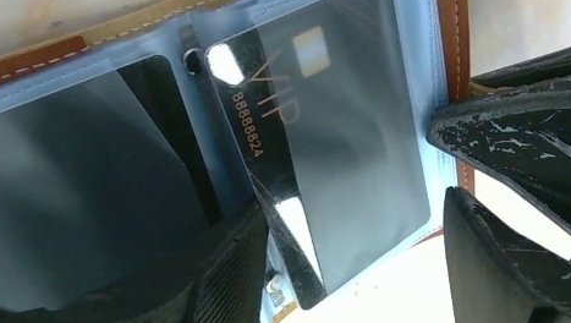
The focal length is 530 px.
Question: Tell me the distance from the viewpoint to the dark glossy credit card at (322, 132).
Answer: 14cm

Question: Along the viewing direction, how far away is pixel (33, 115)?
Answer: 11cm

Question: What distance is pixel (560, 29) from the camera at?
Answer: 19cm

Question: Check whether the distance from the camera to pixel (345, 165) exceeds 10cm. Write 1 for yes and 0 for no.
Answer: 1

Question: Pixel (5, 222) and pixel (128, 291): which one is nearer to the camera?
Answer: Pixel (128, 291)

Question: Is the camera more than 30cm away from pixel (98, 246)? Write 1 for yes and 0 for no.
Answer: 0

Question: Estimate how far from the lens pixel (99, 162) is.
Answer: 12cm

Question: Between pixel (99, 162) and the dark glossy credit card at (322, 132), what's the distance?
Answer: 5cm

